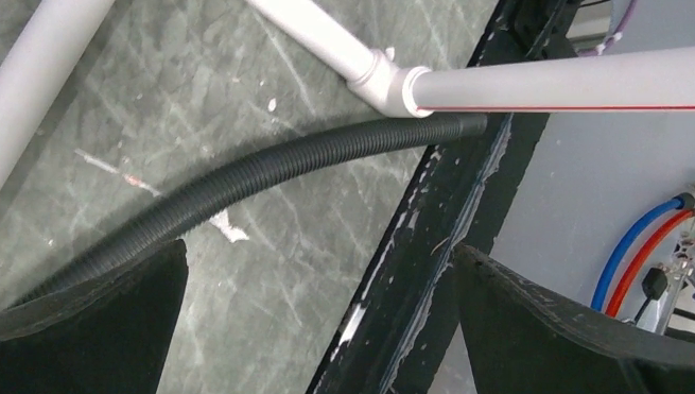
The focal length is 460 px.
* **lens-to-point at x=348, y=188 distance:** 34 centimeters.
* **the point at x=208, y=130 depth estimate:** 28 centimeters.
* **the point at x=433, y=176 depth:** 39 centimeters.
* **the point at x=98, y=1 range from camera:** 22 centimeters.
